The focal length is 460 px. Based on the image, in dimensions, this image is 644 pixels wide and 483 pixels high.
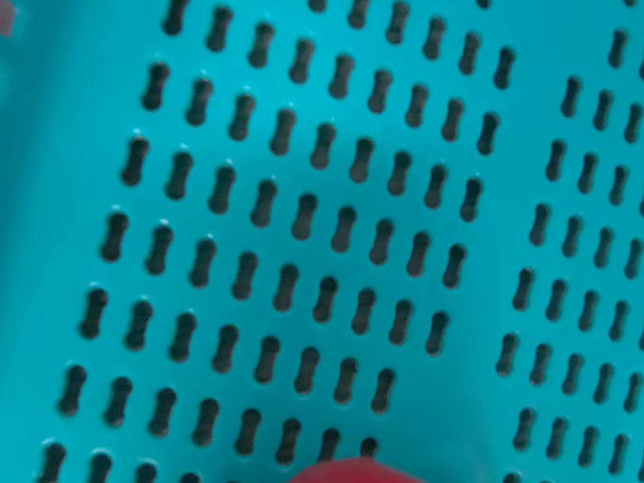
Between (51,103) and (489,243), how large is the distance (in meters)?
0.101

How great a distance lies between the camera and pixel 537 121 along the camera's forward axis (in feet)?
0.376

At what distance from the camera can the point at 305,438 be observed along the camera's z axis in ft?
0.344

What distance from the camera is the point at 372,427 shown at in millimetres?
105

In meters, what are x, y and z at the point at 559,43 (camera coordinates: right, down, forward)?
(0.060, -0.046, 0.117)

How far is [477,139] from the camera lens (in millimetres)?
114

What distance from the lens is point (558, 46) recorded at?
117 millimetres

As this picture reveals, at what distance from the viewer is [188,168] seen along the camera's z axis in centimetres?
11.3

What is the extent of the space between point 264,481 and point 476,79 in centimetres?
10.3

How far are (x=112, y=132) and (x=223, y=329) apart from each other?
46mm

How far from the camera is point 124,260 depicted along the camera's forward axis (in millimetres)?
109

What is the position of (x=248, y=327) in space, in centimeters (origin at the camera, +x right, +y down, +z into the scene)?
(-1.6, 1.9, 10.7)

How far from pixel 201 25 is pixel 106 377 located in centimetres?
7.6

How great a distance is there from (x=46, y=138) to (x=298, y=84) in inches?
2.15

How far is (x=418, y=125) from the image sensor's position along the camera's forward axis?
4.52 inches

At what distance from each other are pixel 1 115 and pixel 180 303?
48 millimetres

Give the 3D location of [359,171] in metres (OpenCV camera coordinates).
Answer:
(0.010, -0.015, 0.113)

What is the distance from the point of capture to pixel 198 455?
0.341 feet
